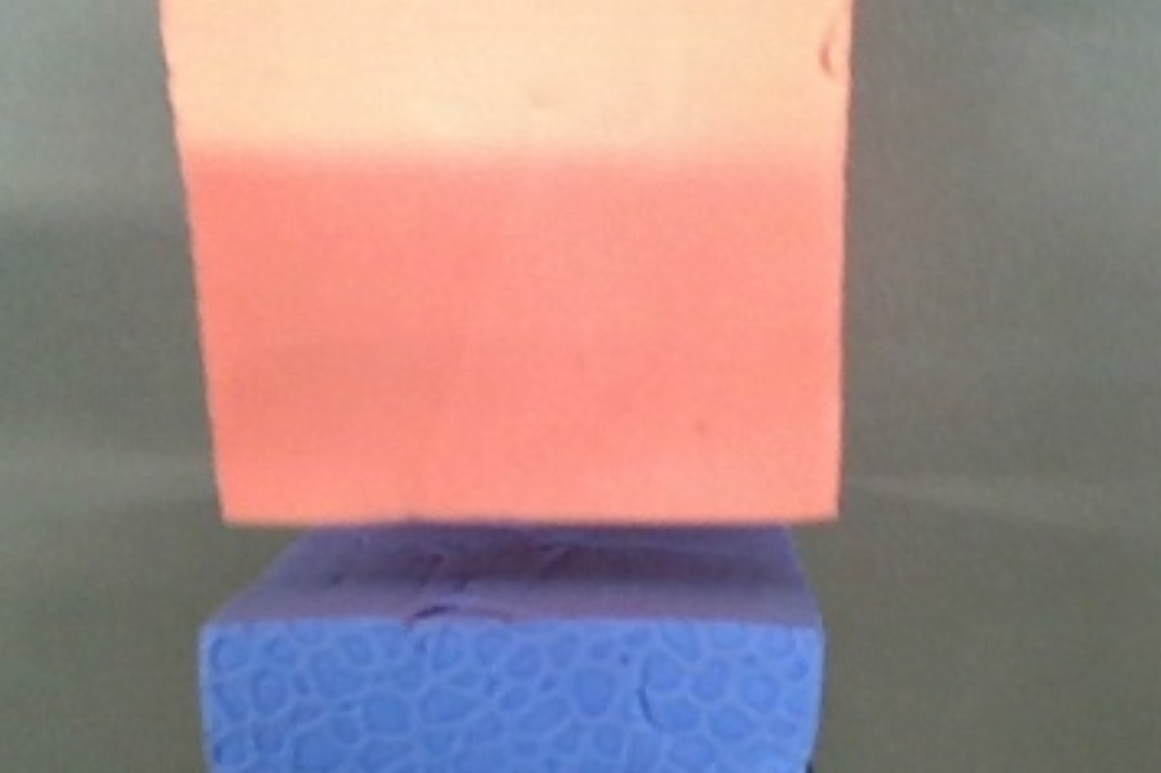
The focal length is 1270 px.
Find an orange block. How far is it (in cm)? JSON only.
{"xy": [513, 141], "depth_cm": 11.0}
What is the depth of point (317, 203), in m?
0.111
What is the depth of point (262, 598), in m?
0.127
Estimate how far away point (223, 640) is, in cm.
12.2
